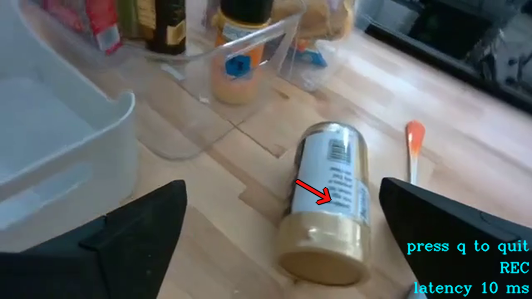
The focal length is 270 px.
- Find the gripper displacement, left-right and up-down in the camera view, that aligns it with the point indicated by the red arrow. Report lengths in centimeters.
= 2.9 right, then 3.3 down
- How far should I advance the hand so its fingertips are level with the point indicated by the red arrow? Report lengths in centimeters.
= 5.1
